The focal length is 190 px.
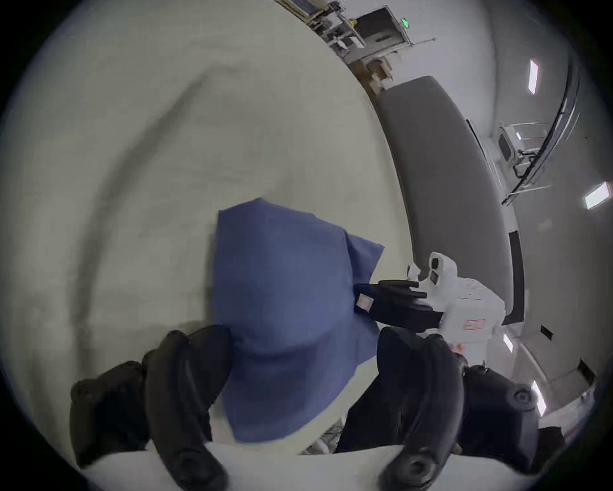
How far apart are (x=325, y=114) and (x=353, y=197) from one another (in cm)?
18.3

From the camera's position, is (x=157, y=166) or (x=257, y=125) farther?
(x=257, y=125)

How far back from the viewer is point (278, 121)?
0.657 feet

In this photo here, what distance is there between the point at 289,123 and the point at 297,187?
0.322 feet

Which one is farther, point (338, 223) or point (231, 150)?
point (338, 223)

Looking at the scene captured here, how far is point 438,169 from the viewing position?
0.724 metres

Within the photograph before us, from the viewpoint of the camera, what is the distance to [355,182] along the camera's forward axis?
0.351m

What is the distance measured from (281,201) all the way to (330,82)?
480 millimetres

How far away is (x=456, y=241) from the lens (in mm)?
658

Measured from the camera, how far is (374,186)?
45.8 centimetres

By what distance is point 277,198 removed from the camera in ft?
0.597

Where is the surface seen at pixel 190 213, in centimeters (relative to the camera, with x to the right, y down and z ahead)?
(-8.2, -2.2, 11.4)

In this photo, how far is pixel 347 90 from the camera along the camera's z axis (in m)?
0.525

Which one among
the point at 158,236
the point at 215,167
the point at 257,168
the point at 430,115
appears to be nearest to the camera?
the point at 158,236

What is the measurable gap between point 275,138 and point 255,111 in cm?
4.2

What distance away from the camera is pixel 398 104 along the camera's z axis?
0.858 m

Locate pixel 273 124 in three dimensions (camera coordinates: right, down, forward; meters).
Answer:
(-0.040, -0.146, 0.193)

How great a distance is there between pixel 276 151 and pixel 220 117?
7.3 cm

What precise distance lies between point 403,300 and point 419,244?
0.700 m

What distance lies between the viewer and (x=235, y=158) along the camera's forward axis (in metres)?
0.147

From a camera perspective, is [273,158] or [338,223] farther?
[338,223]

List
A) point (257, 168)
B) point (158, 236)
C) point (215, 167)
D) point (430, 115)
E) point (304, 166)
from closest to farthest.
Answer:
point (158, 236) < point (215, 167) < point (257, 168) < point (304, 166) < point (430, 115)

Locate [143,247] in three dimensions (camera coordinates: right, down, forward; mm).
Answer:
(-100, 1, 86)
